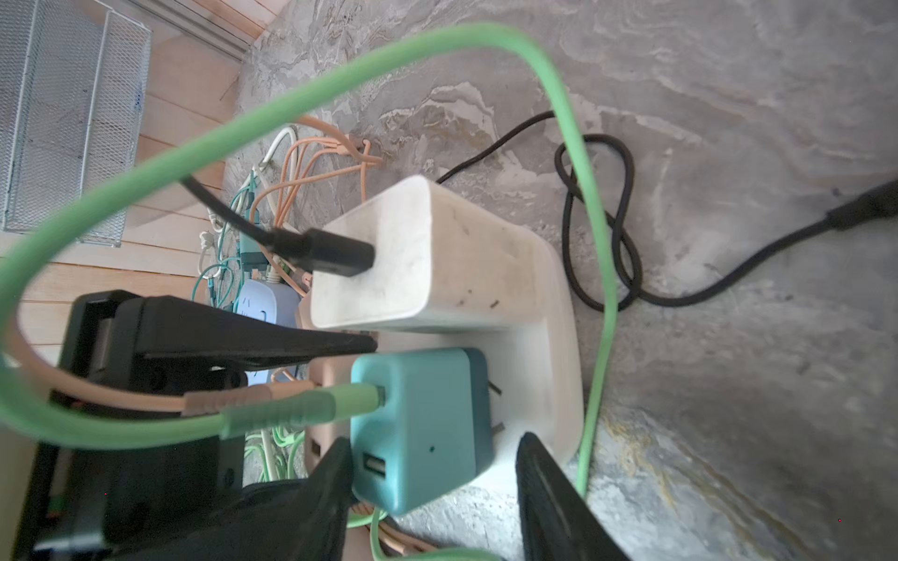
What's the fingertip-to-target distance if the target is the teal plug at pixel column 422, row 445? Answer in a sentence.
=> Measured at the fingertips, my distance to the teal plug at pixel column 422, row 445 is 0.7 centimeters.
